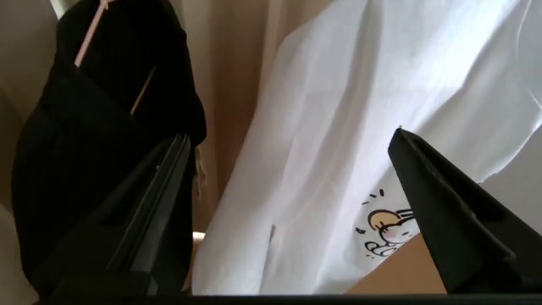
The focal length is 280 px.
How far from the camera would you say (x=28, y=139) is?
0.195 meters

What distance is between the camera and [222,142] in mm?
953

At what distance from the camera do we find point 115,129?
0.231 m

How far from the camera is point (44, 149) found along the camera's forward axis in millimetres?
198

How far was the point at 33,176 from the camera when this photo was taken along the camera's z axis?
0.194 m

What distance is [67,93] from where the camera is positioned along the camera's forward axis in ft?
0.672

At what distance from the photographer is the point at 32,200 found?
19.6 centimetres

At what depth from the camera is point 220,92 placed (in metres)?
0.789

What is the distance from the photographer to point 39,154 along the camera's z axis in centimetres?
19.6
